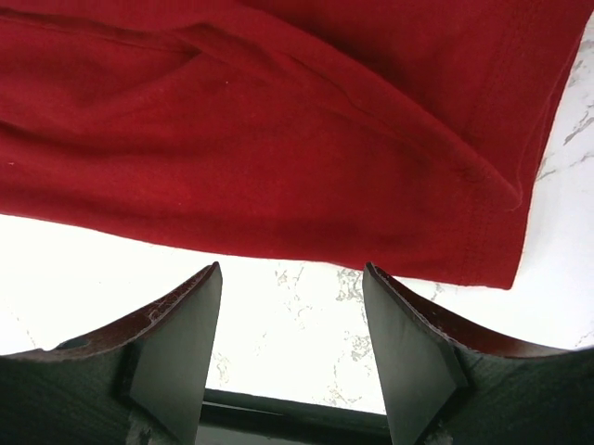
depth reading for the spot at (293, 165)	18.3 cm.
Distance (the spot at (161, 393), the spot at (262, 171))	12.2 cm.
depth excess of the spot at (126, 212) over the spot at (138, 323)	12.3 cm.
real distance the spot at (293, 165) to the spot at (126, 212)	10.4 cm.
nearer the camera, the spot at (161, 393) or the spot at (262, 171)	The spot at (161, 393).
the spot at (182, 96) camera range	18.0 cm.
